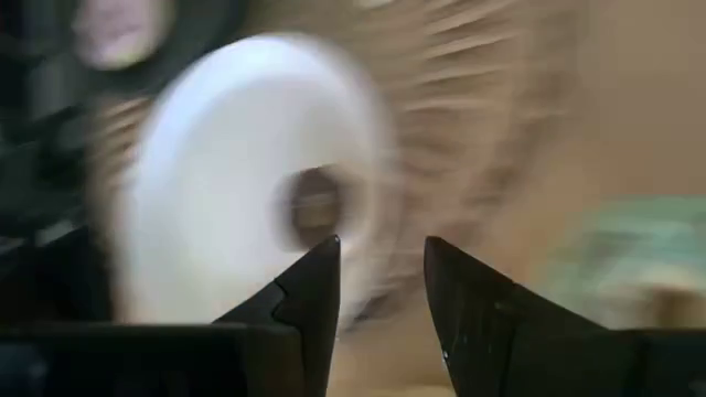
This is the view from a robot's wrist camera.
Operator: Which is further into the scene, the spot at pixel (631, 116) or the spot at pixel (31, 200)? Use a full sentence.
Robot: Of the spot at pixel (631, 116) and the spot at pixel (31, 200), the one sitting further away is the spot at pixel (31, 200).
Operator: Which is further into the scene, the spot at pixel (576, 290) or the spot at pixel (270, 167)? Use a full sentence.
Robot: Of the spot at pixel (576, 290) and the spot at pixel (270, 167), the one sitting further away is the spot at pixel (270, 167).
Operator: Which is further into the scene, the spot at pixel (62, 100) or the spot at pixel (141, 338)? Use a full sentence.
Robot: Of the spot at pixel (62, 100) and the spot at pixel (141, 338), the one sitting further away is the spot at pixel (62, 100).
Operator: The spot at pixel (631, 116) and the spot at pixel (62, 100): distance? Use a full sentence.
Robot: The estimated distance from the spot at pixel (62, 100) to the spot at pixel (631, 116) is 451mm.
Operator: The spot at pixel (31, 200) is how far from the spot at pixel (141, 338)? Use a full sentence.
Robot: A straight line from the spot at pixel (141, 338) to the spot at pixel (31, 200) would be 377mm long.
